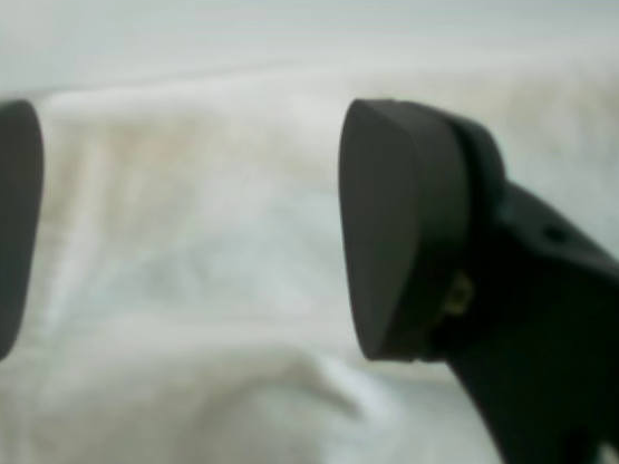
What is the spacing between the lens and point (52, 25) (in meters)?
0.16

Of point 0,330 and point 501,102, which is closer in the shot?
point 0,330

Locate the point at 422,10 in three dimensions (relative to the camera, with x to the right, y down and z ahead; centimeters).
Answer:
(2.8, -5.7, 15.7)

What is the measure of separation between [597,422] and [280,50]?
0.382 feet

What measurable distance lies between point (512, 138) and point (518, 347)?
3.59 inches

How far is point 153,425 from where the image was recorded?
0.18m

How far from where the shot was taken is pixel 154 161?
6.51 inches

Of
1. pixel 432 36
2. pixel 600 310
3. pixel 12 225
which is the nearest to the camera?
pixel 600 310

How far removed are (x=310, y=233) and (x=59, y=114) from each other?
79 millimetres

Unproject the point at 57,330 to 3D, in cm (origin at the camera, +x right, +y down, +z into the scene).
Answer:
(-7.6, 3.0, 17.6)

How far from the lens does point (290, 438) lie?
180 mm

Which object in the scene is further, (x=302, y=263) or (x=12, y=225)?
(x=302, y=263)

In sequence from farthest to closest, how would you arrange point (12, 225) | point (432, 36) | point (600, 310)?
point (432, 36) > point (12, 225) > point (600, 310)

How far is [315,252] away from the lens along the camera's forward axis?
169 mm

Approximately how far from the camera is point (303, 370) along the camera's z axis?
17.6cm

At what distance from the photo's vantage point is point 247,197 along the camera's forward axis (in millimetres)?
166

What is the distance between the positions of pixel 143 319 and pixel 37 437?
5.5cm

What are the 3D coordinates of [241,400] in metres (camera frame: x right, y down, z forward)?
(-0.020, 0.048, 0.178)

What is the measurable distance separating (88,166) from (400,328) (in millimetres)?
113

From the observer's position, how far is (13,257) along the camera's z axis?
9.4 centimetres

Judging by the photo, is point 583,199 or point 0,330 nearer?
point 0,330

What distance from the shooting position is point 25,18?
160 millimetres

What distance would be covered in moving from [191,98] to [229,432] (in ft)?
0.32
